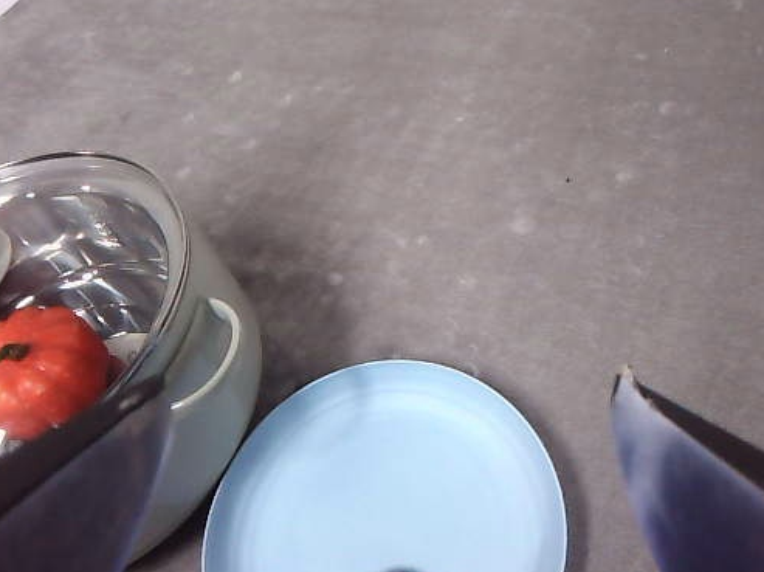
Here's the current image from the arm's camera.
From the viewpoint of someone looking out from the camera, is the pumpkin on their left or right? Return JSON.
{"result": "left"}
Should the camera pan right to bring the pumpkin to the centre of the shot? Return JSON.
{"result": "no"}
